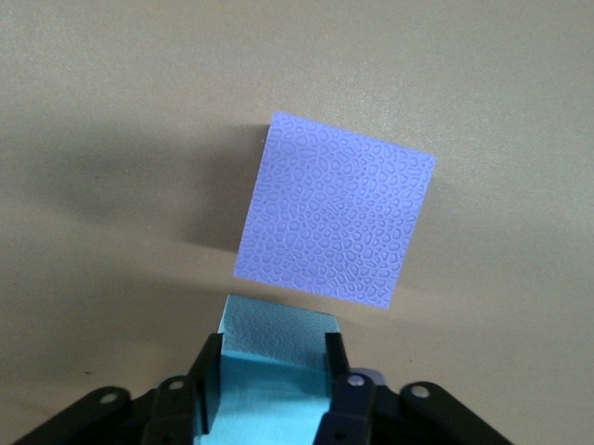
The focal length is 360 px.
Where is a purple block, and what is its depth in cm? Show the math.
Position in the image: (339, 194)
Opposite edges: (253, 192), (411, 236)
Apparent size = √((411 - 253)² + (236 - 192)²) = 164 px
True size ≈ 5.6 cm
Distance from the camera = focal length × true size / apparent size = 360 × 5.6 / 164 = 12.3 cm
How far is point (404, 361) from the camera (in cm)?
20.3
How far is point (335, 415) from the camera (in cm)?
9.3
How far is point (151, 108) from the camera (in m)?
0.165
